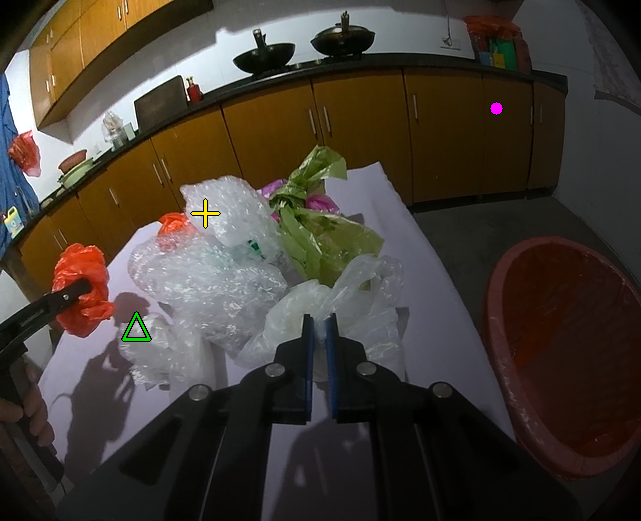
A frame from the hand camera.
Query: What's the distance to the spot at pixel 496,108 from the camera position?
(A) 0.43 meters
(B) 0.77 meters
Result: (B) 0.77 meters
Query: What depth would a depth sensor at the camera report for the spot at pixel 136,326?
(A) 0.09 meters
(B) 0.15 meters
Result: (B) 0.15 meters
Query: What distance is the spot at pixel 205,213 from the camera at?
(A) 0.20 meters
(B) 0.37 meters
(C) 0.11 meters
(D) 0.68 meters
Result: (A) 0.20 meters
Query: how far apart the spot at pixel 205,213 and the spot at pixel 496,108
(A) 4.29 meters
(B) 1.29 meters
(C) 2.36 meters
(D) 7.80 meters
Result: (B) 1.29 meters
